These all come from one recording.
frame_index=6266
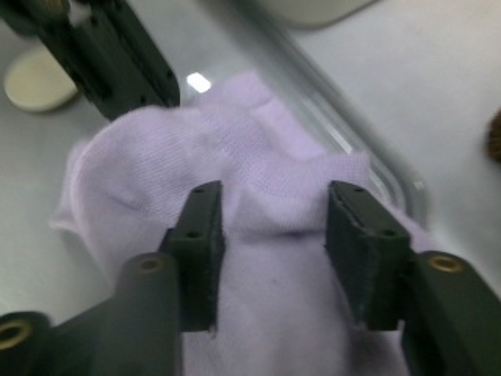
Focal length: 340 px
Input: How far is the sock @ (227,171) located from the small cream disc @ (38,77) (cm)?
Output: Roughly 11.1 cm.
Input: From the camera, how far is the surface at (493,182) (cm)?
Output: 12.7 cm from the camera.
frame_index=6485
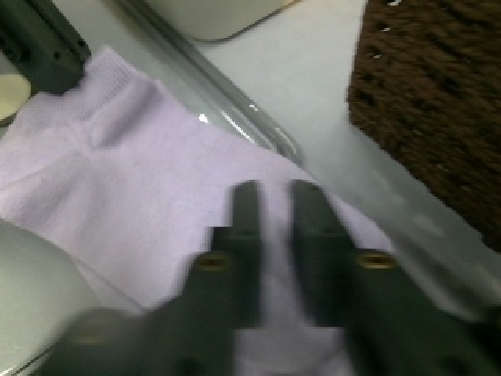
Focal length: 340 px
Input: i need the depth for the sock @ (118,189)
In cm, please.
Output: It's roughly 13.3 cm from the lens.
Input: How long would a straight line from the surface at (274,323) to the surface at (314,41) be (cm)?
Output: Approximately 16.1 cm.
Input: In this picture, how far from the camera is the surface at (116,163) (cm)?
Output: The depth is 14.0 cm.
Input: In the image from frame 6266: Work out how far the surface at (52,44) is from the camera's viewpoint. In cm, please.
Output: About 10.0 cm.
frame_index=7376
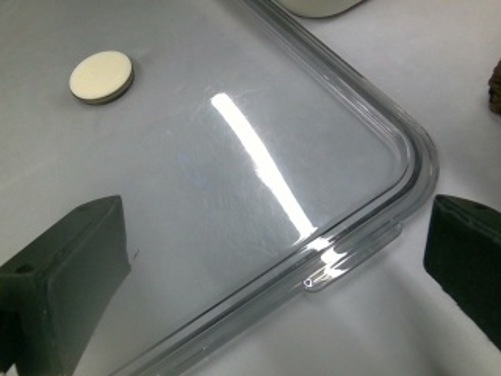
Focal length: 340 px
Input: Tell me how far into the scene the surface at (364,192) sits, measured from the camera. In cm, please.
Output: It's 13.3 cm away.
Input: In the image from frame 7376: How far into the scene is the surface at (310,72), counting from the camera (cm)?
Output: Estimated at 16.7 cm.
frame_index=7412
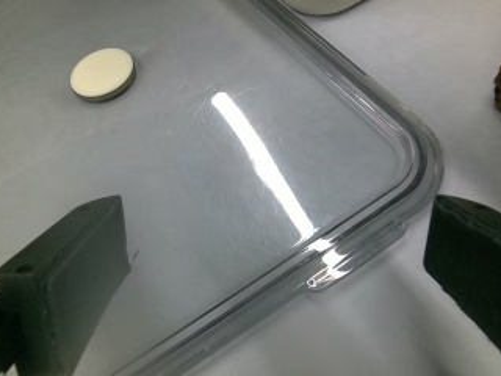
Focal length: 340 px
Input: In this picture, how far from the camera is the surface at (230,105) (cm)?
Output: The depth is 16.2 cm.
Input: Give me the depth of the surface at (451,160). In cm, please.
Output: Estimated at 13.4 cm.
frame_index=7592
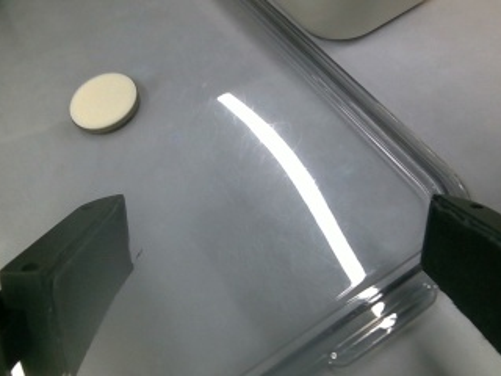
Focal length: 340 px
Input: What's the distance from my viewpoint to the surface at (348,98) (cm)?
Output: 15.4 cm from the camera.
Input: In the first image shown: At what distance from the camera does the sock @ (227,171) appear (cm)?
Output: Roughly 9.9 cm.
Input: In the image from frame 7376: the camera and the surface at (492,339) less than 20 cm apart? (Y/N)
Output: Y
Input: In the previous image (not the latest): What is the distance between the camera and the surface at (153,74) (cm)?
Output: The surface at (153,74) sits about 18.0 cm away.
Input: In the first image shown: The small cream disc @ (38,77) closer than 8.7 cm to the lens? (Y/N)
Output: N
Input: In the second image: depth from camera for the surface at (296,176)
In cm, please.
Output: Maybe 12.6 cm.
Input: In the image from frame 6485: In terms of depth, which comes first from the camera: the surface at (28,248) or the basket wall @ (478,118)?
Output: The basket wall @ (478,118) is nearer.
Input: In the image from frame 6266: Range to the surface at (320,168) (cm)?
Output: Around 10.0 cm.
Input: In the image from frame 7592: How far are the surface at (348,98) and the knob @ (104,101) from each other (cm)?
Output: They're about 11.7 cm apart.
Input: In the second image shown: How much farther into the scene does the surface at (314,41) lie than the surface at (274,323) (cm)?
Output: 10.0 cm farther.
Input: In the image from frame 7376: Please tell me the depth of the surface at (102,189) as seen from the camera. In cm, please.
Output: 15.1 cm from the camera.
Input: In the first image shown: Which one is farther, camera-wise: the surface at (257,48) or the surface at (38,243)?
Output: The surface at (257,48) is further.
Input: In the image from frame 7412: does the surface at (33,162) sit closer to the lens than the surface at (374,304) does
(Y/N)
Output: N
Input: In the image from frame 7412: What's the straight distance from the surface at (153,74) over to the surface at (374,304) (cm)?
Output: Just about 15.1 cm.
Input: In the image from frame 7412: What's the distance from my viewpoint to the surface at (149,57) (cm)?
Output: It's roughly 18.7 cm from the lens.
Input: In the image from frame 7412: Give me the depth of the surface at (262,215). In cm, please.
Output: It's 13.3 cm away.
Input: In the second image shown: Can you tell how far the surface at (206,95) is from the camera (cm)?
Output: I'd estimate 18.0 cm.
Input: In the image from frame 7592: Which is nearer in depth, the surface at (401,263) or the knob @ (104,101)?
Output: I'd say the surface at (401,263).
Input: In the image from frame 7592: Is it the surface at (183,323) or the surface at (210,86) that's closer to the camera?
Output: Going with the surface at (183,323).
